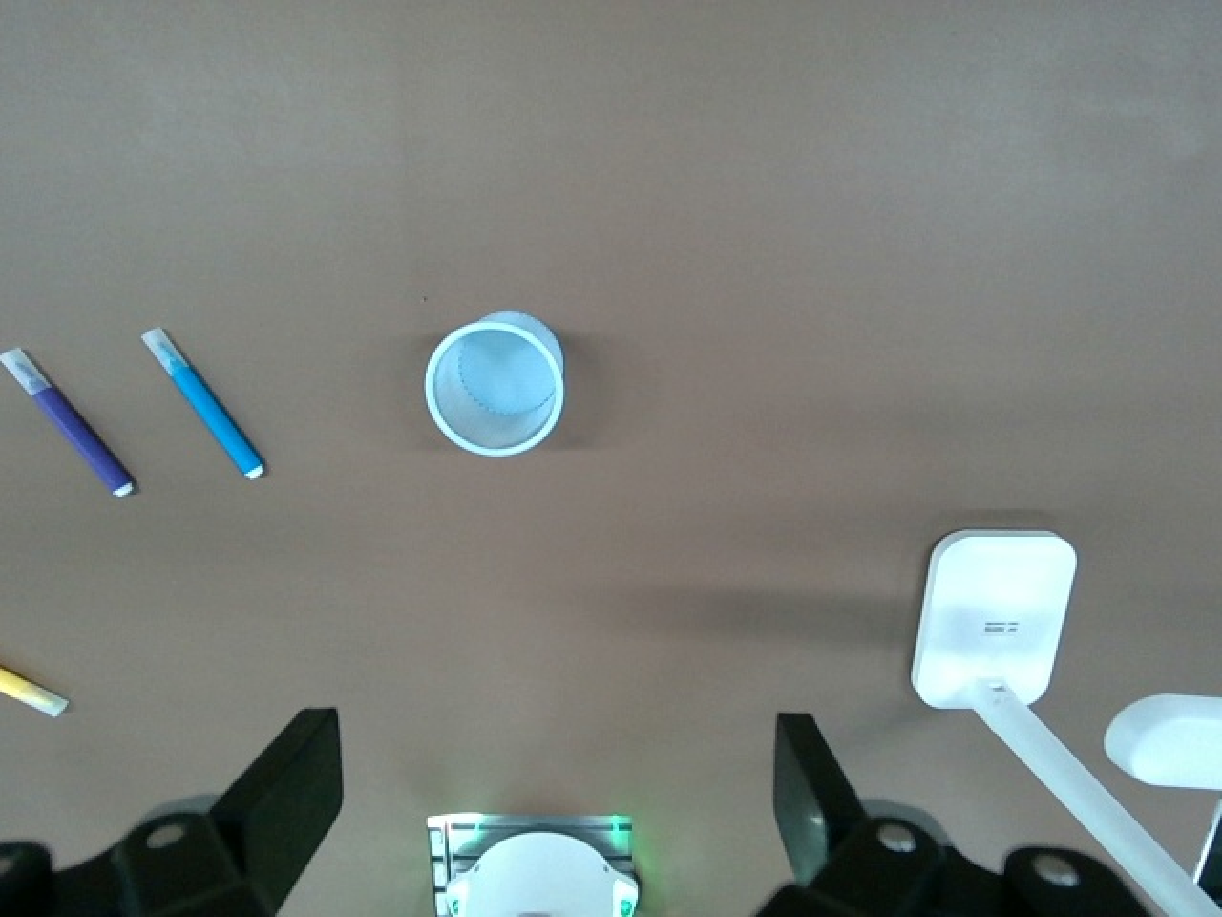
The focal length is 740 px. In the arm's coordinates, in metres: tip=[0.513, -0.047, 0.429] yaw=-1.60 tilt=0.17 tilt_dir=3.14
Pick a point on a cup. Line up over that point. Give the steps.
Cup: pixel (493, 377)
Spot straight below the gripper: (593, 383)
Gap right in the picture: about -0.077 m
Gap up in the picture: about 0.007 m
Picture right, in the arm's axes = (cos(yaw), sin(yaw)) = (cos(-1.60), sin(-1.60)) = (-0.029, -1.000)
Picture up, in the arm's axes = (-sin(yaw), cos(yaw)) = (1.000, -0.029)
Move = gap right * picture right + gap up * picture up = -0.077 * (-0.029, -1.000) + 0.007 * (1.000, -0.029) = (0.009, 0.077) m
Goal = tip + move = (0.513, -0.047) + (0.009, 0.077) = (0.522, 0.030) m
Length of the move = sqrt(0.009^2 + 0.077^2) = 0.078 m
Already lined up (within 0.02 m)? 0.078 >= 0.02, so no
